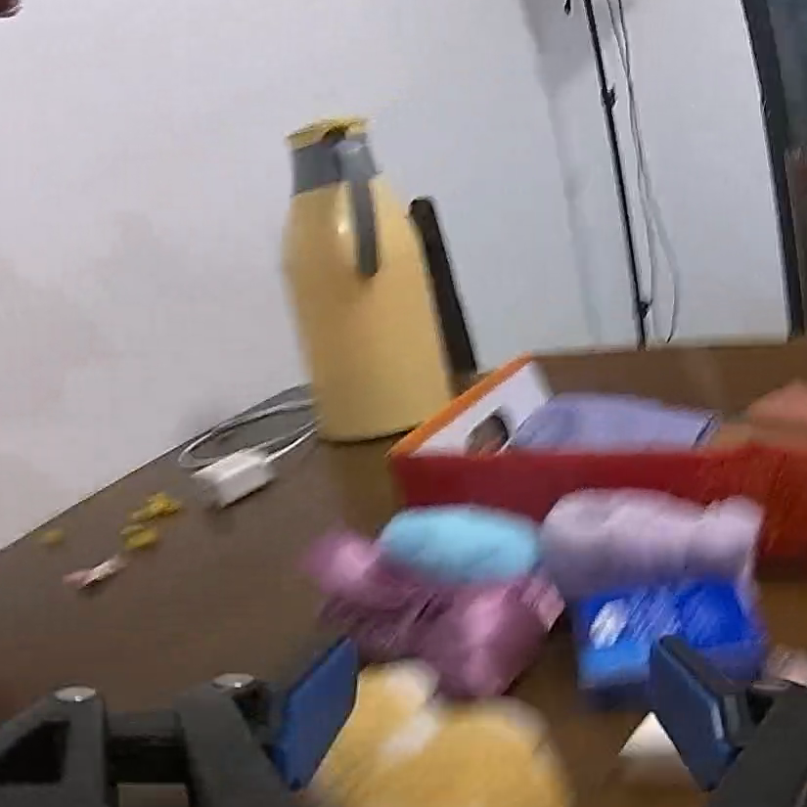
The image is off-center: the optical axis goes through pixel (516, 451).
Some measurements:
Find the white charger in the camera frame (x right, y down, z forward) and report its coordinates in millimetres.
[-233, 0, 597]
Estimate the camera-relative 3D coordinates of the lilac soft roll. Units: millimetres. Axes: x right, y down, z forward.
[64, 26, 318]
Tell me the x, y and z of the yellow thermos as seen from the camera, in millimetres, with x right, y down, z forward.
[-128, -145, 654]
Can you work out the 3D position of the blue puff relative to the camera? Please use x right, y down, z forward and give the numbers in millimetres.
[-19, 31, 331]
